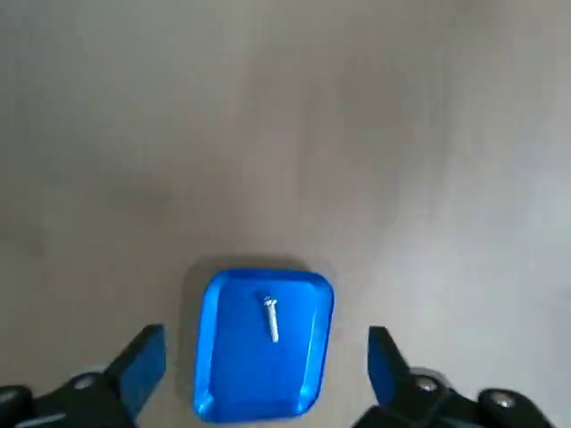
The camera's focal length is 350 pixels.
depth of the spot at pixel column 489, row 51
Give it in m. Just the number. 0.266
Give the 3D distance separating the spot at pixel column 384, row 176 and the spot at pixel column 489, row 51. Give it in m. Just the number. 0.129
The spot at pixel column 491, row 292 to the spot at pixel column 80, row 347, how far (m)? Just the number. 0.324
